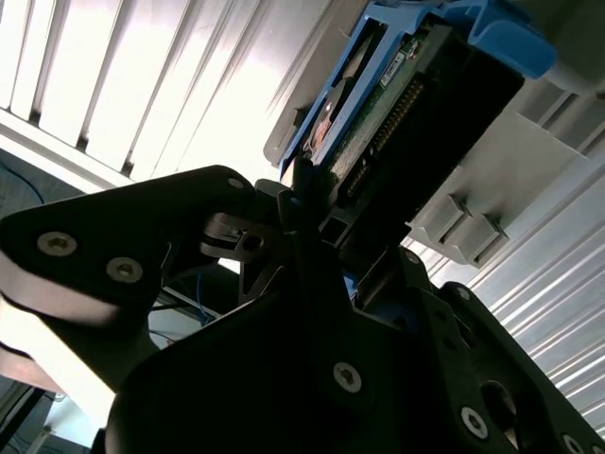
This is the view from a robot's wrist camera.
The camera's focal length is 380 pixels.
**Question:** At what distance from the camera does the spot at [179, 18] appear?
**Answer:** 10.0 in or so.

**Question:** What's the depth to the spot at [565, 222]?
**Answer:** Roughly 12.2 in from the viewpoint.

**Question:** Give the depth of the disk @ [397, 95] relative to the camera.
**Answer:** Somewhere near 4.2 in.

